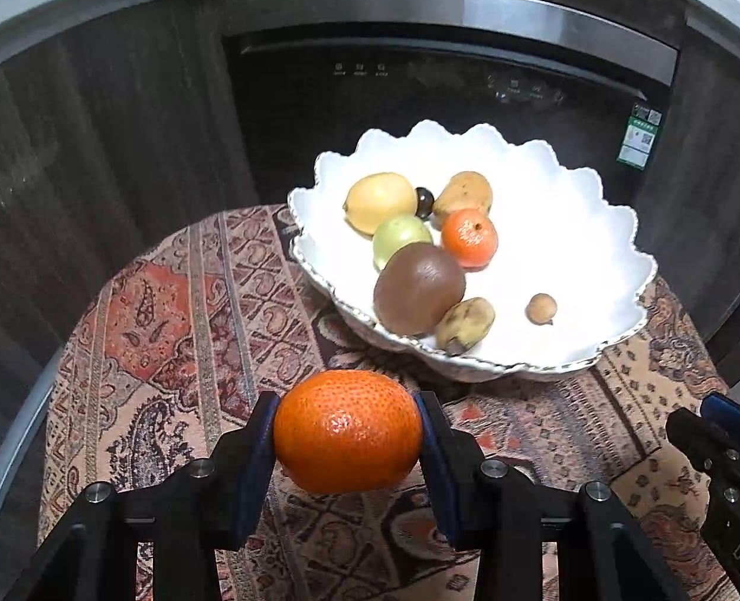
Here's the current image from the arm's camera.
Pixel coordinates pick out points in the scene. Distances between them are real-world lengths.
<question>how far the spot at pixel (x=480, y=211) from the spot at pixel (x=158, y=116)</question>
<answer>420 mm</answer>
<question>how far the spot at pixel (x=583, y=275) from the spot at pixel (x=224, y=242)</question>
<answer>333 mm</answer>
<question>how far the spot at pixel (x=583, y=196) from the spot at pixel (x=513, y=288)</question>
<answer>125 mm</answer>
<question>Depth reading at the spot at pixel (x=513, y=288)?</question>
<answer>280 mm</answer>
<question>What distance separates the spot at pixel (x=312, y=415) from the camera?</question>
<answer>91 mm</answer>
